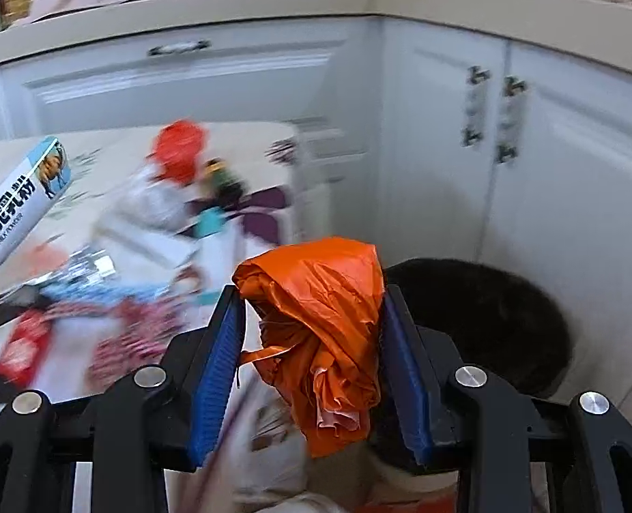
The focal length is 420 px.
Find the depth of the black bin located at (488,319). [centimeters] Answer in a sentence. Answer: The camera is 54.9 cm from the black bin located at (488,319).
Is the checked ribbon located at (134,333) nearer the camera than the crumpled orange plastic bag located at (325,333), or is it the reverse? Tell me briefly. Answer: It's the crumpled orange plastic bag.
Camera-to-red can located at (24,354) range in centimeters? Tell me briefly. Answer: About 17.1 cm.
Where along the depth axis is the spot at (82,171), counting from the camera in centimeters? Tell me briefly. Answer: About 40.2 cm.
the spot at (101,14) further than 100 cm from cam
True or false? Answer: False.
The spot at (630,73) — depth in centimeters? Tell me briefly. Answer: It's about 28.7 cm away.
